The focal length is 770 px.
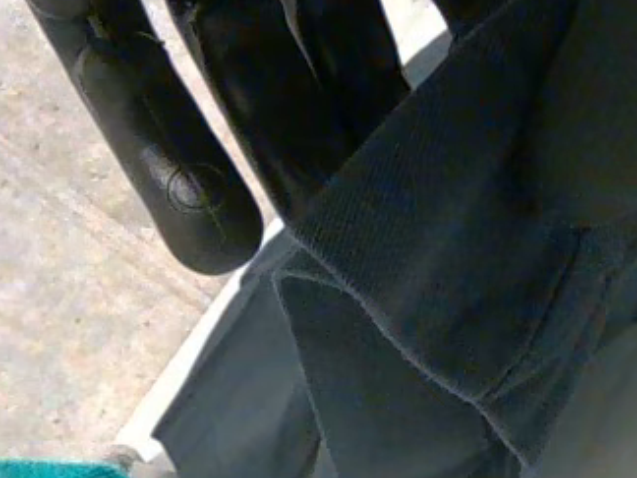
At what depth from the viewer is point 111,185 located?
2.346 feet

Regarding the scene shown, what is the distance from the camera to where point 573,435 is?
9.22 inches

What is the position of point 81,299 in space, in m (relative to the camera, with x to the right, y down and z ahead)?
(-0.203, 0.053, 0.699)

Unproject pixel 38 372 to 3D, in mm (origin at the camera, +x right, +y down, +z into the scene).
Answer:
(-233, 113, 681)

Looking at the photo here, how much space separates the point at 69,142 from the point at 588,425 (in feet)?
1.886

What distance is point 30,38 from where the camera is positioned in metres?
0.696

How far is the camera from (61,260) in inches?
27.36

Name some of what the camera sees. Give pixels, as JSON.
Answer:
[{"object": "shorts", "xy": [437, 370]}]

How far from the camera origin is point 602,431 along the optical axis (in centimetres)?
22.6

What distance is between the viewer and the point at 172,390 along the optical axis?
0.648 m

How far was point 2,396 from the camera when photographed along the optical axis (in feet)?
2.198

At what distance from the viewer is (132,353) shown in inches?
28.02
